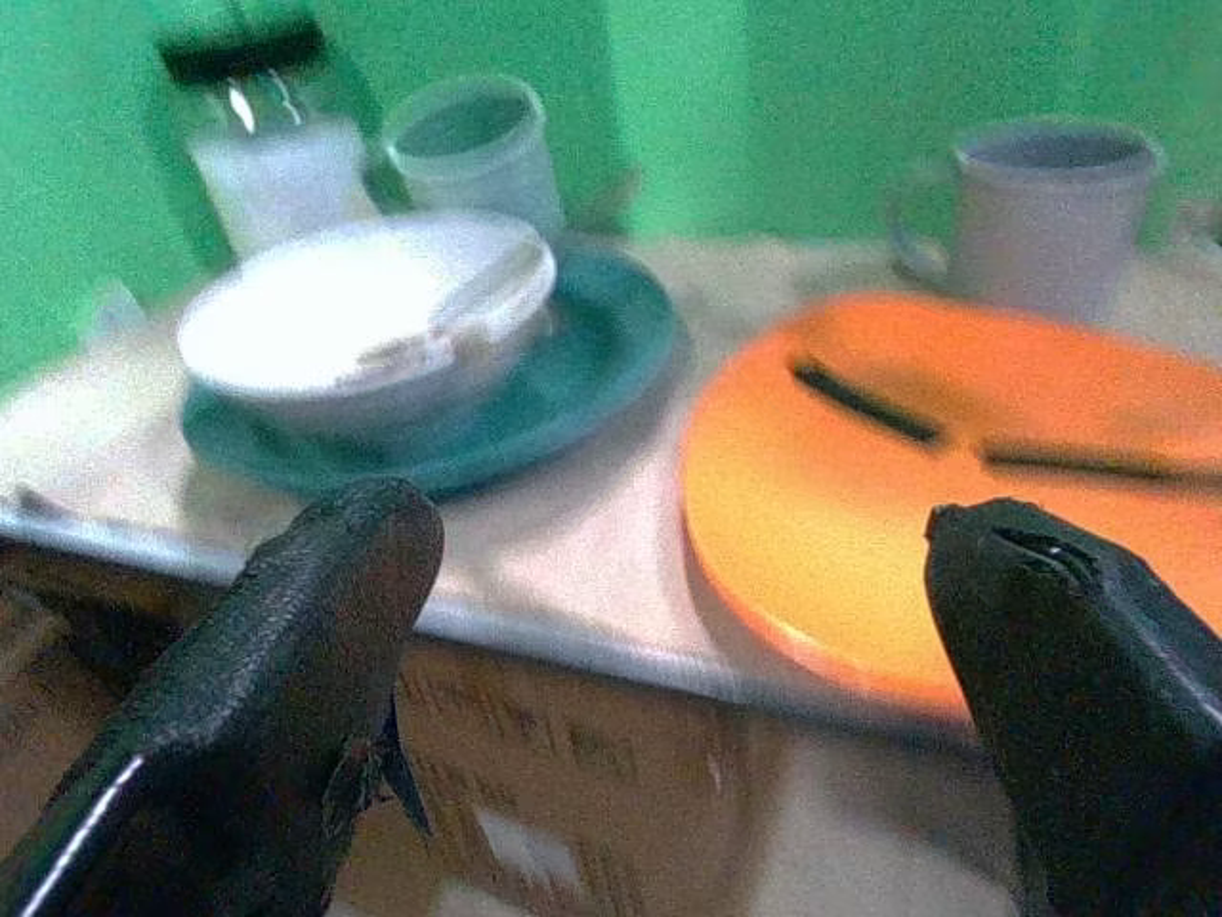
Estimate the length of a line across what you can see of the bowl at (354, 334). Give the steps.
Real span ≈ 14.0 cm
Edge pixels: (201, 384), (554, 271)
Span in pixels = sqrt((554 - 201)^2 + (384 - 271)^2) = 371 px
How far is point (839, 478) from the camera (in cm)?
28.8
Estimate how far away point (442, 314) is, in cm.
35.0
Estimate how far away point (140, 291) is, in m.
0.481
